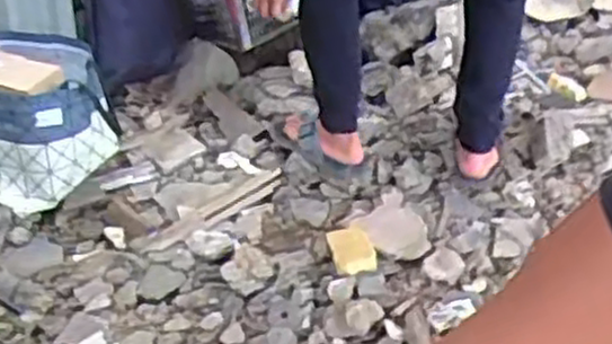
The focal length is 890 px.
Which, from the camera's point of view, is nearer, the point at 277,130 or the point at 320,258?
the point at 320,258

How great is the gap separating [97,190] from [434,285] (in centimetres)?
65.6

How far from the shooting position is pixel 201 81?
1.975 m

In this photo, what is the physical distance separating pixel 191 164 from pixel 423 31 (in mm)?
759

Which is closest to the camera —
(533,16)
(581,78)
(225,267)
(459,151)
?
(225,267)

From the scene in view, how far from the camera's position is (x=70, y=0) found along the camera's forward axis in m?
1.856

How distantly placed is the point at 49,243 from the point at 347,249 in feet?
1.781

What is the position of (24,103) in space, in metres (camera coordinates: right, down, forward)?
(-0.477, -0.116, 1.510)

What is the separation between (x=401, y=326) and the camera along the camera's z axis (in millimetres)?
1483

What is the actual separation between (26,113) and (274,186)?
0.490m

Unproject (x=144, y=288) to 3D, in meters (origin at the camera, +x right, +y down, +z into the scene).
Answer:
(-0.278, 0.200, 1.529)

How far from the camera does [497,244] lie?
5.364ft

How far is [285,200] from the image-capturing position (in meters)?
1.716

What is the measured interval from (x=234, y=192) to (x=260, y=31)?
1.618 ft

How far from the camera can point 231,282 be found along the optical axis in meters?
1.545

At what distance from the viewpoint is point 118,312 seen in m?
1.487

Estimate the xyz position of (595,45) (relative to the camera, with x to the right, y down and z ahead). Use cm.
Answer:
(75.8, -33.0, 233.7)

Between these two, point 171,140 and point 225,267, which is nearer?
point 225,267

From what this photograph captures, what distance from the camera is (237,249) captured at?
1.583 meters

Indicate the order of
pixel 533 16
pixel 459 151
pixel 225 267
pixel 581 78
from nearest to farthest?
pixel 225 267, pixel 459 151, pixel 581 78, pixel 533 16

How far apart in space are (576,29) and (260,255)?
1.276m

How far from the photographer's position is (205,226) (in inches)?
65.13

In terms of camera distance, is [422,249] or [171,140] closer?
[422,249]
